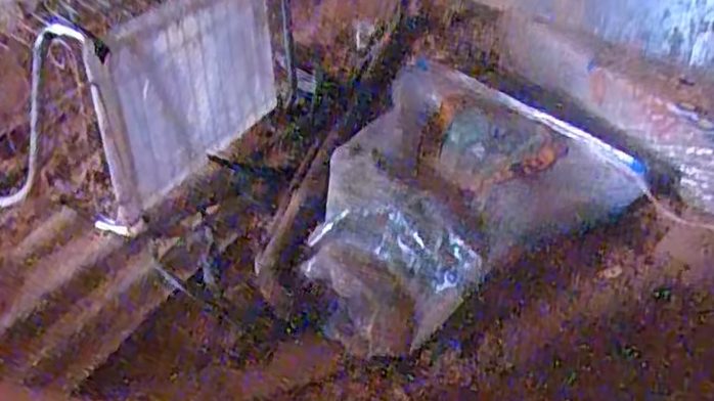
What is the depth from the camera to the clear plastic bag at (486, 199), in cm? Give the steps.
Edges: (325, 333), (609, 144)
True size across the view ~ 37.1 cm
Size in the image = sqrt((609 - 325)**2 + (333 - 144)**2) = 341 px
Focal length ~ 710 px
Depth = focal length * true size / size in the image = 710 * 37.1 / 341 = 77.2 cm
